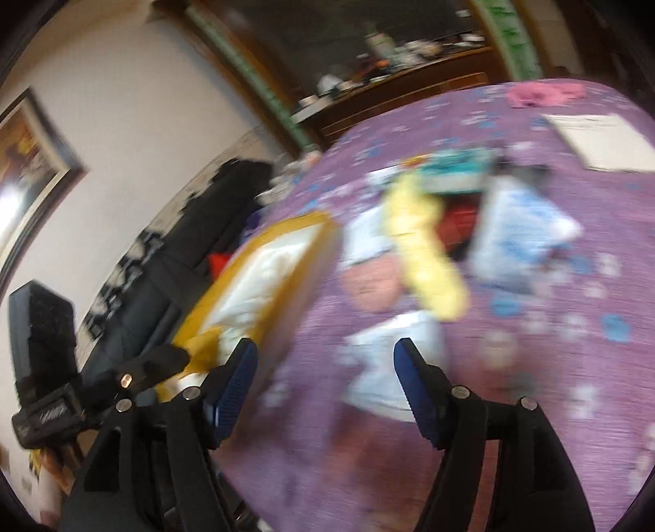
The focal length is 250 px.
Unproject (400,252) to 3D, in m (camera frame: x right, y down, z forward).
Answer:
(0.060, -0.019, 0.198)

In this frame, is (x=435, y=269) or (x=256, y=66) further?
(x=256, y=66)

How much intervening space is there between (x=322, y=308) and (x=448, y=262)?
133mm

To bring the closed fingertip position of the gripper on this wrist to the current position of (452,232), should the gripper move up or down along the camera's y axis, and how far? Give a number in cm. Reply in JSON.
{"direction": "up", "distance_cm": 7.0}

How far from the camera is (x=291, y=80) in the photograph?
128.5cm

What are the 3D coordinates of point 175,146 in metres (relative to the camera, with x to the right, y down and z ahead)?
(-0.975, -0.830, 1.258)

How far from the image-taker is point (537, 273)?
14.4cm

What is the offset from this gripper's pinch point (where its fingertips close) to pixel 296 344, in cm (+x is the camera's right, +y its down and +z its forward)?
(-3.1, 3.3, 11.6)

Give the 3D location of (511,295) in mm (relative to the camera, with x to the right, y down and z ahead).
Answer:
(137, 15, 148)

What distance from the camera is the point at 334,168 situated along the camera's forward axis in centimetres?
53.5

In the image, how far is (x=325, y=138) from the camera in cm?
142.3

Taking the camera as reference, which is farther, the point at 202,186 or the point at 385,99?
the point at 202,186

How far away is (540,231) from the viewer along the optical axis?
11.1cm

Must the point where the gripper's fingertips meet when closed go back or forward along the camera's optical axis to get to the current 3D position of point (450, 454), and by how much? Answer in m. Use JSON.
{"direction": "back", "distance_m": 0.082}

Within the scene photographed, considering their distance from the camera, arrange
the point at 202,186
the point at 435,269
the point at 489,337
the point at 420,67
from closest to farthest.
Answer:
the point at 489,337, the point at 435,269, the point at 420,67, the point at 202,186

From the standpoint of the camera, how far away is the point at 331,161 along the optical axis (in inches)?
23.19

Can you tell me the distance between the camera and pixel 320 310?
0.852 ft

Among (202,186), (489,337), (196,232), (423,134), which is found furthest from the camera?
(202,186)

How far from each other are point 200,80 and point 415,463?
2.195 meters

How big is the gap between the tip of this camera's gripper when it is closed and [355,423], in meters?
0.076

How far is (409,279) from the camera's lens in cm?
18.8

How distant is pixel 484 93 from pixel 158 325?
1.495m

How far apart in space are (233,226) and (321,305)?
1194 millimetres

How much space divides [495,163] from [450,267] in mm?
96

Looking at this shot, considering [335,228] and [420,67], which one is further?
[420,67]

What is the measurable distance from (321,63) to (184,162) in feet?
3.500

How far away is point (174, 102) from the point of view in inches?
46.78
